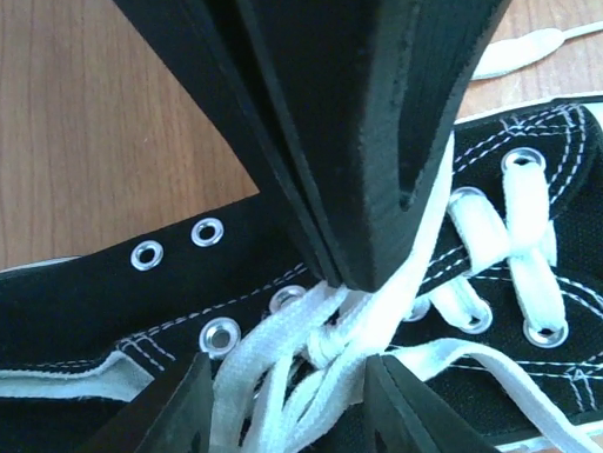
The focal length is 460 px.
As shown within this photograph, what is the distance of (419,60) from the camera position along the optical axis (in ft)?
0.183

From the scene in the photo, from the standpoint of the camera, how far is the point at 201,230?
4.94 inches

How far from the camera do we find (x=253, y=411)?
0.090m

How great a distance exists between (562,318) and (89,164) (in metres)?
0.160

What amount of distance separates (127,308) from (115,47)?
0.112m

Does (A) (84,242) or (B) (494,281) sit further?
(A) (84,242)

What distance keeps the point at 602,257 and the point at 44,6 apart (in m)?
0.217

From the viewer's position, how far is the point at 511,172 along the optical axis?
0.110 metres

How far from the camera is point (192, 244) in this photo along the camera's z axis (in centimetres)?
12.4

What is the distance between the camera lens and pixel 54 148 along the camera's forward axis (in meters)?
0.172

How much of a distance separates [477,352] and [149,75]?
14.8 centimetres

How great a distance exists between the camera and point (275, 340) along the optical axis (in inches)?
3.56

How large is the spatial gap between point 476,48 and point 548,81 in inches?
4.58

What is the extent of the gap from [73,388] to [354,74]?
10.9 cm

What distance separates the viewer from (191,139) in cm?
16.7

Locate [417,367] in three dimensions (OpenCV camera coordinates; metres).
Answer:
(0.026, 0.032, 0.105)

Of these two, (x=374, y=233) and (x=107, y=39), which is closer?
(x=374, y=233)

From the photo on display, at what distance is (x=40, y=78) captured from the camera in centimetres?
17.8

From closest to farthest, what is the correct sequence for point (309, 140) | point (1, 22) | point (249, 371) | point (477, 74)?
point (309, 140), point (249, 371), point (477, 74), point (1, 22)

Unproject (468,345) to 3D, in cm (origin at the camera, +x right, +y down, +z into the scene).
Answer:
(3.8, 2.7, 10.5)

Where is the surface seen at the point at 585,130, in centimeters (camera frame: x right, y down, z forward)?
(6.8, -2.3, 11.1)

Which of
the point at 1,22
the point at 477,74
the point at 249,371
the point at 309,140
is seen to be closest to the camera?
the point at 309,140

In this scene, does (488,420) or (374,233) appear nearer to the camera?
(374,233)
